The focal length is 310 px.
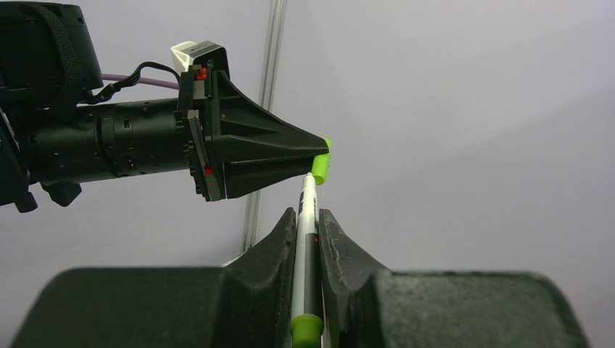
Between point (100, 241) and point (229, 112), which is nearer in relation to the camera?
point (229, 112)

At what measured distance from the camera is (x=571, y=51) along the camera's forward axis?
1.915ft

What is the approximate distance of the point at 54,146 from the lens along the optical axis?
0.211 metres

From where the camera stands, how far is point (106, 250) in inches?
25.15

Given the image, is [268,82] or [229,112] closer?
[229,112]

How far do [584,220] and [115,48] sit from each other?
0.938 metres

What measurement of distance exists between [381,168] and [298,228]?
2.255ft

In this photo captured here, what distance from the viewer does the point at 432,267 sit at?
76.0 centimetres

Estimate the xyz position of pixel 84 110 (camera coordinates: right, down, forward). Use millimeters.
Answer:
(-161, -48, 220)

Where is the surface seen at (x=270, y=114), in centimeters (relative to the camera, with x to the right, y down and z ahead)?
(-3.2, -5.0, 24.9)

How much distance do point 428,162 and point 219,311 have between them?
757mm

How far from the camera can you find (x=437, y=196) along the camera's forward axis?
0.734 m

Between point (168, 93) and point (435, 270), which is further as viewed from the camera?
point (435, 270)

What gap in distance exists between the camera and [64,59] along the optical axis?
0.191 metres

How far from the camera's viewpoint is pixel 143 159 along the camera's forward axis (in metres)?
0.229

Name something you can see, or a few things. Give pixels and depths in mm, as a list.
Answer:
- cap (320, 167): 229 mm

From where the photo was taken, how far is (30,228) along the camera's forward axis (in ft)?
1.700

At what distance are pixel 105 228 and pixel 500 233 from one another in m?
0.829
